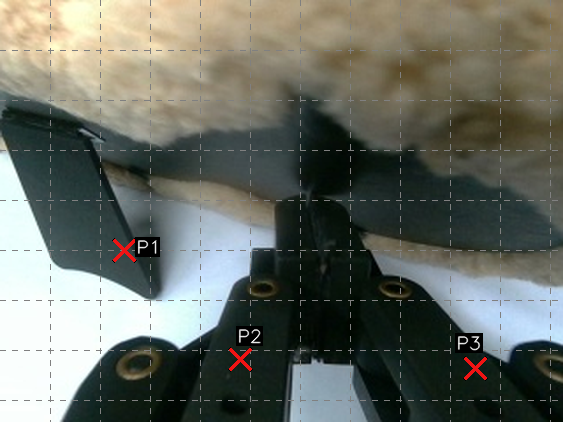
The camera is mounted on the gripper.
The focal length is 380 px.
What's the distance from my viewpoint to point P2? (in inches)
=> 2.2in.
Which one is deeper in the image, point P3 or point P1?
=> Point P1.
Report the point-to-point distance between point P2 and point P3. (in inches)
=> 1.3in.
